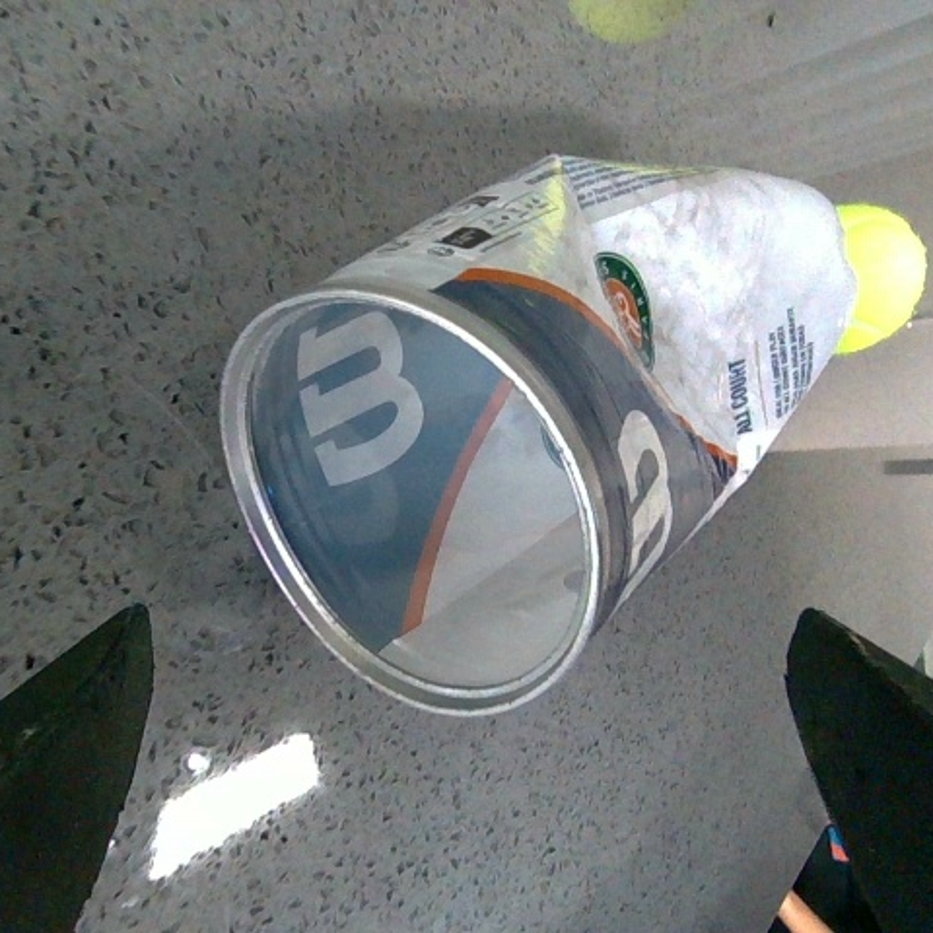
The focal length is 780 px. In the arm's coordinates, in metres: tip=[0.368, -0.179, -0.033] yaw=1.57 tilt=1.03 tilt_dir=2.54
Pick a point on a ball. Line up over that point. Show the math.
Ball: pixel (887, 257)
Where the gripper would land: (202, 649)
Error right in the image ≈ 0.275 m
Error up in the image ≈ 0.174 m
Image right, in the arm's axes = (cos(yaw), sin(yaw)) = (cos(1.57), sin(1.57)) = (0.001, 1.000)
Image up, in the arm's axes = (-sin(yaw), cos(yaw)) = (-1.000, 0.001)
Move = error right × image right + error up × image up = 0.275 × (0.001, 1.000) + 0.174 × (-1.000, 0.001) = (-0.174, 0.275) m
New position = tip + move = (0.368, -0.179) + (-0.174, 0.275) = (0.194, 0.096) m
Distance to move = √((-0.174)² + 0.275²) = 0.325 m
Already lined up (within 0.02 m)? 0.325 ≥ 0.02, so no
